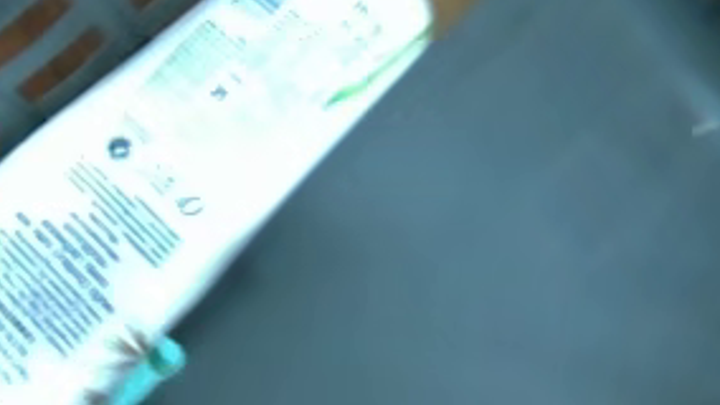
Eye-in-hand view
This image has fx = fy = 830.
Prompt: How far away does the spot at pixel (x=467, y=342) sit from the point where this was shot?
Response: about 9.8in

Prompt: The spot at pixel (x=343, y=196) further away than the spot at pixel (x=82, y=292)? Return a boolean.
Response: true

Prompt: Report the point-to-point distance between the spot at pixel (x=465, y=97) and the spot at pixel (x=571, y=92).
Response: about 1.3in

